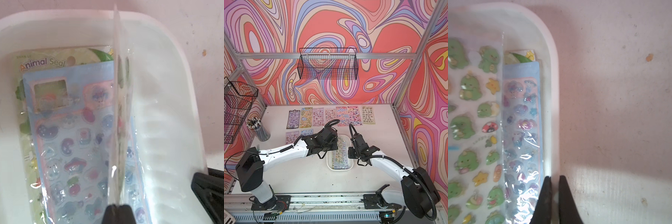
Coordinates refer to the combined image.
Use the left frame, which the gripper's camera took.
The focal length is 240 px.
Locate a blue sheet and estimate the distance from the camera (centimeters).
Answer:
[72, 142], 20.2 centimeters

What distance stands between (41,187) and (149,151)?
0.10 meters

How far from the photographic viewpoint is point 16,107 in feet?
0.64

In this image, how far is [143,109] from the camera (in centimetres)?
23.1

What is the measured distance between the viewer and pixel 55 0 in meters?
0.21

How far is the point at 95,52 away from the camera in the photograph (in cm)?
20.8

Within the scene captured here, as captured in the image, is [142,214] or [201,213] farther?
[142,214]

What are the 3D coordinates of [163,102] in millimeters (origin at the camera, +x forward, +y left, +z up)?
(210, -46, 9)

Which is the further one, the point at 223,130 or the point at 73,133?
the point at 223,130

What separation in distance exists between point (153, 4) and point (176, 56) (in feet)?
0.31

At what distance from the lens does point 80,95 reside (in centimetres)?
20.4

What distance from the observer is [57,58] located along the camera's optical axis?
196mm

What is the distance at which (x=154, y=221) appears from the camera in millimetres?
244

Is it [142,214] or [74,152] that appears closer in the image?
[74,152]

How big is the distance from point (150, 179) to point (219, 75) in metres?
0.14

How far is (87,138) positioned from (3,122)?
0.227 ft

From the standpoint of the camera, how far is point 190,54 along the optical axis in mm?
265

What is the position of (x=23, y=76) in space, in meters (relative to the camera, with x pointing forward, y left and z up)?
(0.189, 0.071, 0.028)
